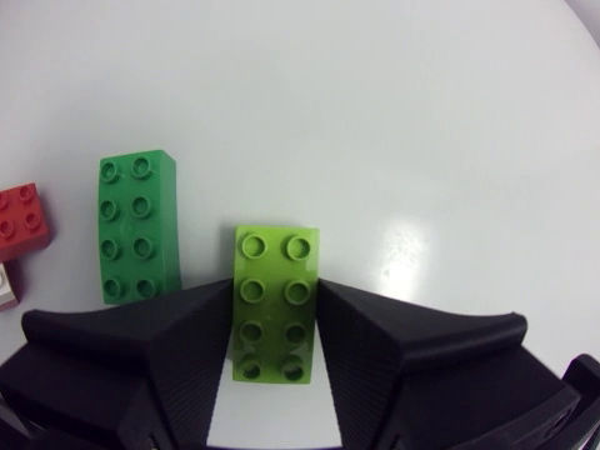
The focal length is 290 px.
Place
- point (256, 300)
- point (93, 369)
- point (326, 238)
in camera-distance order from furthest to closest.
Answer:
point (326, 238), point (256, 300), point (93, 369)

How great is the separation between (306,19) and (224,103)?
0.234 feet

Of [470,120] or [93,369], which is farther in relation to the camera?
[470,120]

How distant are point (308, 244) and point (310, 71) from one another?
0.289ft

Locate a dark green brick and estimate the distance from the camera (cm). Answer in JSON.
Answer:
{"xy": [140, 228], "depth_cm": 9.9}

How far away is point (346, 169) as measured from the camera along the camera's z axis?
0.127 meters

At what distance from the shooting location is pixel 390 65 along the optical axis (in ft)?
0.437

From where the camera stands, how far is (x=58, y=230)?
0.112m

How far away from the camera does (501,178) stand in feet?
0.448

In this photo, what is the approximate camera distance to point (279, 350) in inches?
3.91

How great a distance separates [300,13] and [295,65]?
41 millimetres

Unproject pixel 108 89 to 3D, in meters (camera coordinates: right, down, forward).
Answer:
(-0.105, -0.074, 0.118)

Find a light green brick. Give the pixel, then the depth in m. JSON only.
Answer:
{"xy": [276, 300], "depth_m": 0.099}

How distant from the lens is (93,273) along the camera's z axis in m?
0.113

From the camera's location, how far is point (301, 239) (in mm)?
99

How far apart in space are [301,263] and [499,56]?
207mm

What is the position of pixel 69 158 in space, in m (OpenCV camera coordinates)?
(-0.125, -0.035, 0.114)

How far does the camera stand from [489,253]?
133 mm

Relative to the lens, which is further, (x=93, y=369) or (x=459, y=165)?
(x=459, y=165)
